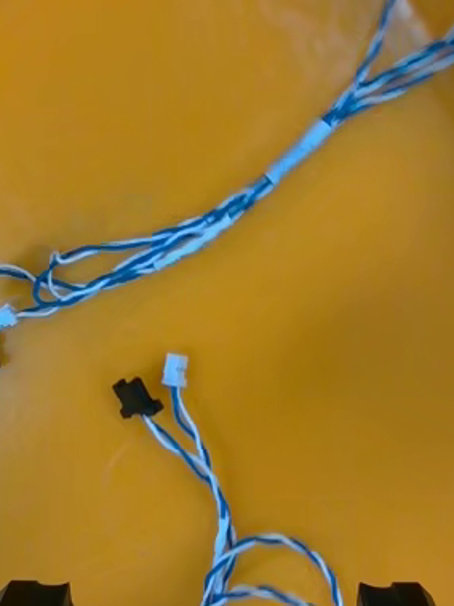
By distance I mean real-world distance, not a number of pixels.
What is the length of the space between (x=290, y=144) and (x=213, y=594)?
0.13 metres

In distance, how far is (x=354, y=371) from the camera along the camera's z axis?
0.17 metres

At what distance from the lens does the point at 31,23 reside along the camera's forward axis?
15.6 centimetres

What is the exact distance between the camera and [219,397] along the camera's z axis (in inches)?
6.75

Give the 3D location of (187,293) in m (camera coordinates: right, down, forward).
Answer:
(-0.010, -0.003, 0.167)

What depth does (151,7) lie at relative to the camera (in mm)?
156

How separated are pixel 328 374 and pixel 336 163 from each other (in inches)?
2.19

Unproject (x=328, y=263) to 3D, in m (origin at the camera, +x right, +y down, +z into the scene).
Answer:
(0.027, -0.011, 0.166)

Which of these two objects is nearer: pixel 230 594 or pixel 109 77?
pixel 109 77

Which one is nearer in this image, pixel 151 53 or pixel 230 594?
pixel 151 53

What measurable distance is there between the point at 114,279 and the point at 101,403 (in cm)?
3.6

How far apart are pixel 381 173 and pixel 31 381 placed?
108 mm

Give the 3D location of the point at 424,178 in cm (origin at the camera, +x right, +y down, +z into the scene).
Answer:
(5.1, -3.2, 16.3)

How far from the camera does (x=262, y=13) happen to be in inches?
6.15

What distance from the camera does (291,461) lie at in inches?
6.88

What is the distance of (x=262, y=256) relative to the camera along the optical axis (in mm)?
166

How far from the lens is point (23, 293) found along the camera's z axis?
0.17 m

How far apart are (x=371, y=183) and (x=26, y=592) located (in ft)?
0.40

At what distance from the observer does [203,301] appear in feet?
0.55

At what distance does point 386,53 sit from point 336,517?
0.12m
